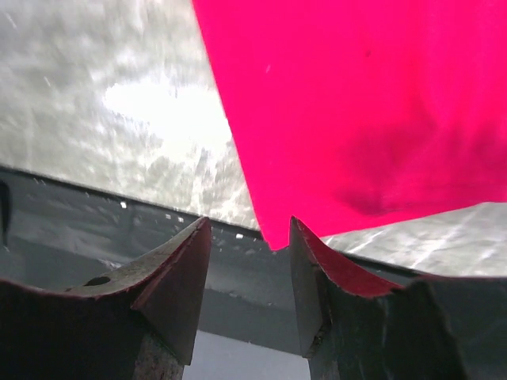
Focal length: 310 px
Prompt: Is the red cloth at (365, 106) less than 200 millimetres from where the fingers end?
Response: yes

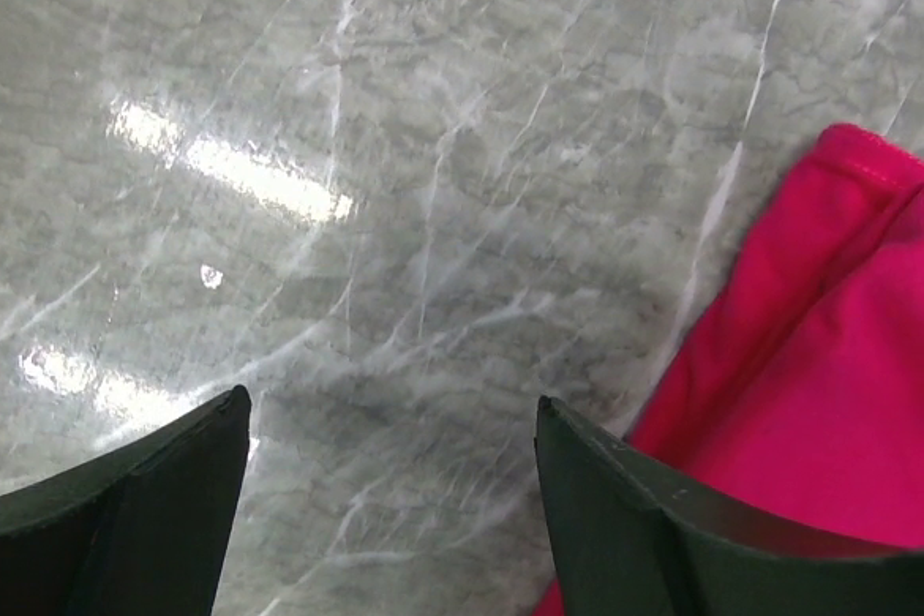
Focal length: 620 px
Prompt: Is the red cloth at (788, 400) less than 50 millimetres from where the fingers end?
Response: no

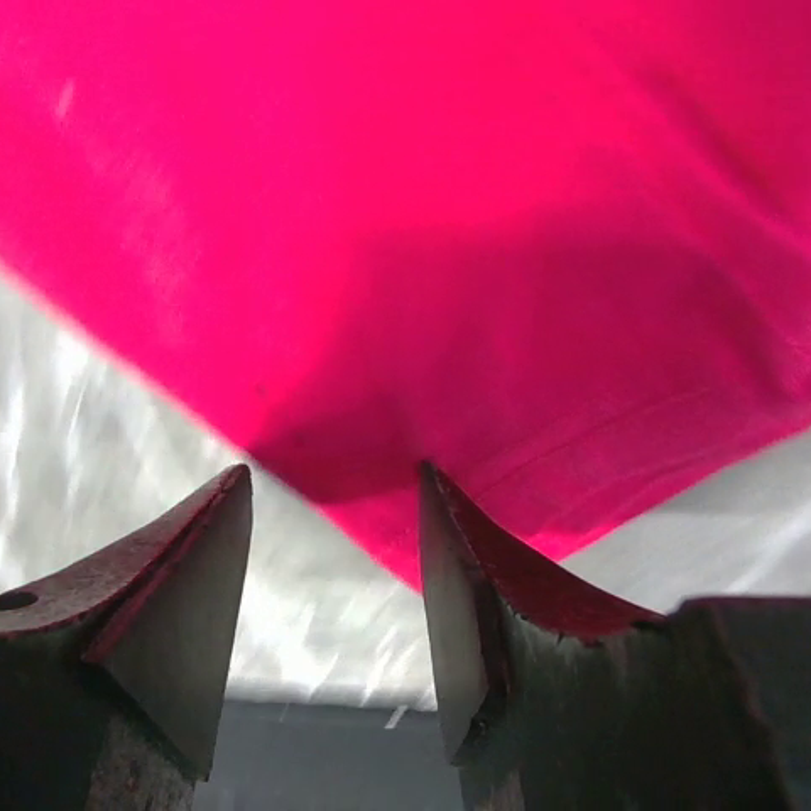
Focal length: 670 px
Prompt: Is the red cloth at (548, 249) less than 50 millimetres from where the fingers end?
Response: no

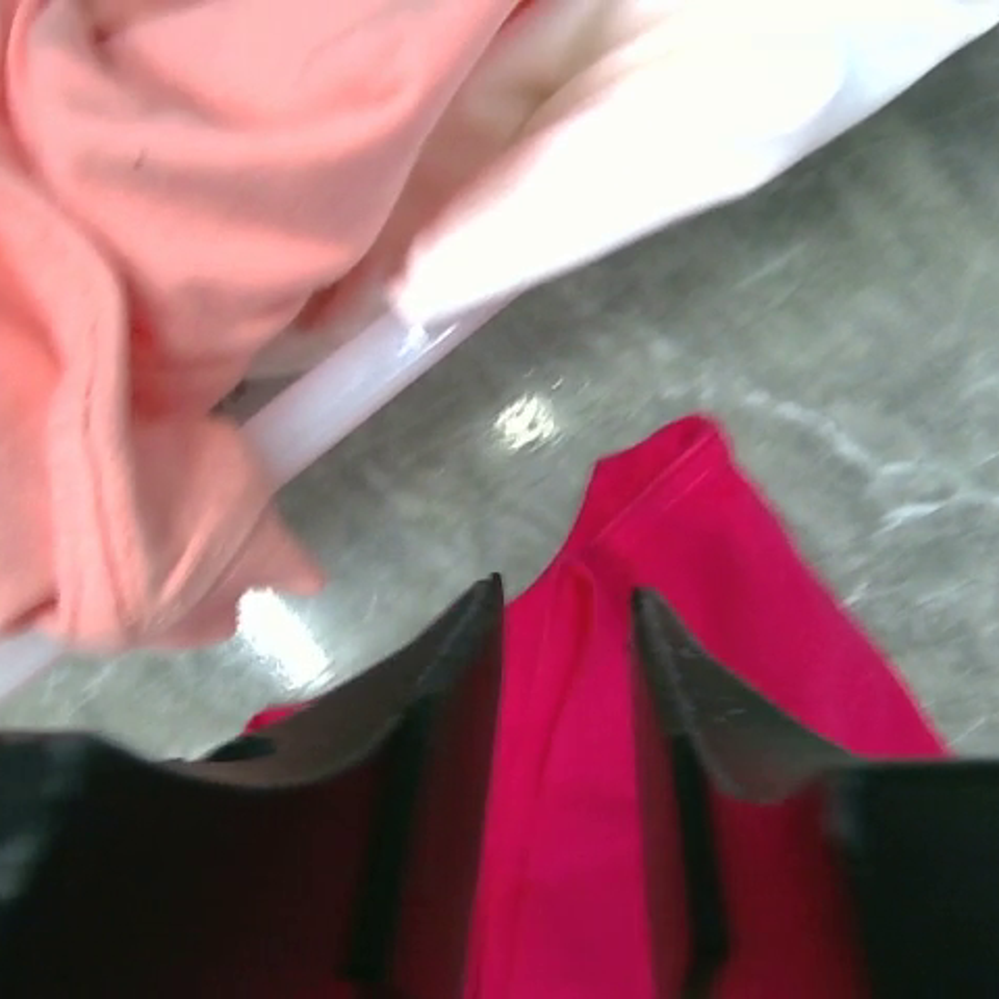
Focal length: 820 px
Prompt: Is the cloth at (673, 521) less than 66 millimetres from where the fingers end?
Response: no

